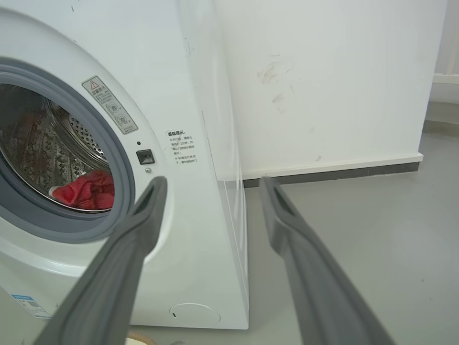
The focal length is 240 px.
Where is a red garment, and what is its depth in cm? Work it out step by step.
Location: (88, 194)
Opposite edges: (83, 176), (83, 209)
Apparent span = 209 - 176 = 33 px
Real span ~ 8.4 cm
Distance = focal length * real span / apparent span = 240 * 8.4 / 33 = 61.1 cm
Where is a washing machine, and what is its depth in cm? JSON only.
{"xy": [65, 91], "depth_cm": 31.0}
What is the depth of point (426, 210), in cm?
74.0
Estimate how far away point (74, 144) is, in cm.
78.9
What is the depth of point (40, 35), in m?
0.273
